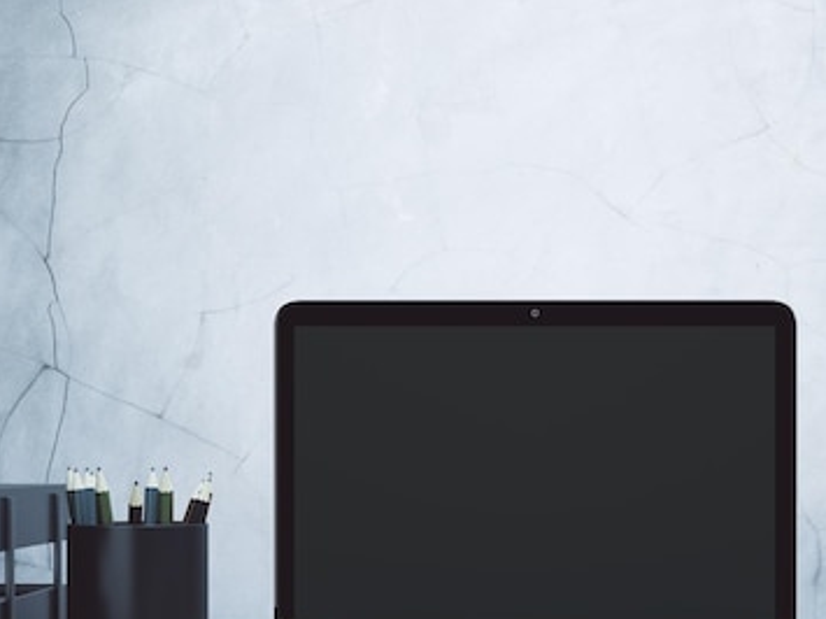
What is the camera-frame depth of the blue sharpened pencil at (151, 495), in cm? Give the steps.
Edges: (151, 467), (151, 524)
Physical size across the line of sight ≈ 5.4 cm
Apparent size = 524 − 467 = 57 px
Focal length ≈ 1270 px
Distance from the camera = focal length × physical size ÷ apparent size = 1270 × 5.4 ÷ 57 = 120.3 cm
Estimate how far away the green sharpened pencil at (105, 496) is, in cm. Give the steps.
Edges: (99, 467), (106, 524)
Physical size across the line of sight ≈ 5.4 cm
Apparent size = √((106 − 99)² + (524 − 467)²) = 57 px
Distance from the camera = focal length × physical size ÷ apparent size = 1270 × 5.4 ÷ 57 = 120.3 cm
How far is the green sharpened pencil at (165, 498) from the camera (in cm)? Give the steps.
Edges: (166, 466), (166, 524)
Physical size across the line of sight ≈ 5.5 cm
Apparent size = 524 − 466 = 58 px
Distance from the camera = focal length × physical size ÷ apparent size = 1270 × 5.5 ÷ 58 = 120.4 cm
